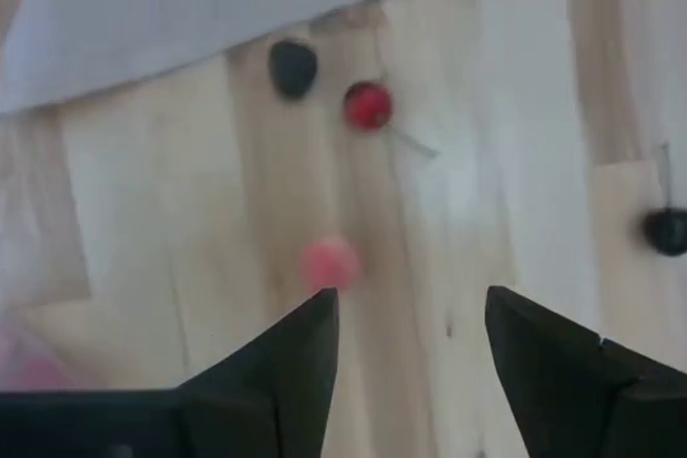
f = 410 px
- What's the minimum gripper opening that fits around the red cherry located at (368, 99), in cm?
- 2.4 cm.
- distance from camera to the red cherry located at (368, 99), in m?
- 0.194 m.
